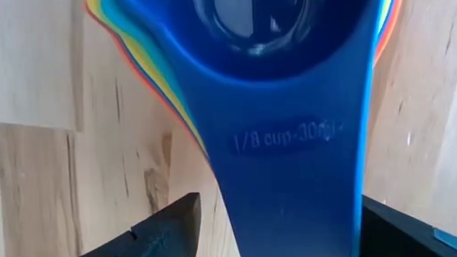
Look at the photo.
Robot, how far up or down in your own frame do you need to shift to line up with the blue cup @ (286, 44), in cm?
up 5.5 centimetres
Am I, at my fingertips, closer than 1.2 centimetres to the blue handle @ (293, 215)? (Y/N)
N
Camera-to-blue cup @ (286, 44) range, in cm?
7.0 centimetres
